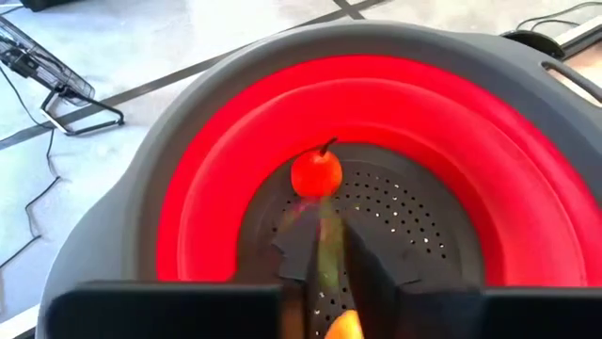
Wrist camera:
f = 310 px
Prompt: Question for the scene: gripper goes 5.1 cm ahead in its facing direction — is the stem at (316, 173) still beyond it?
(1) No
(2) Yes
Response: 2

